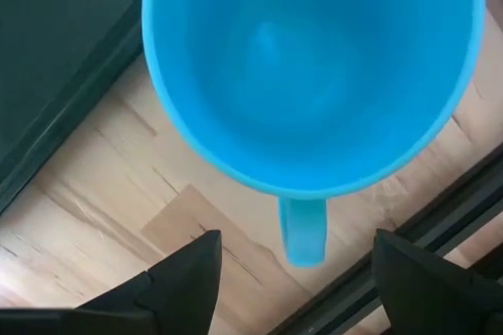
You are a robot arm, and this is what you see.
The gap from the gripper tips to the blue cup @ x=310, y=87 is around 87 millimeters.
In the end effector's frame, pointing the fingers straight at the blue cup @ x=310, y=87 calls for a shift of 12 millimeters to the right and 44 millimeters up.
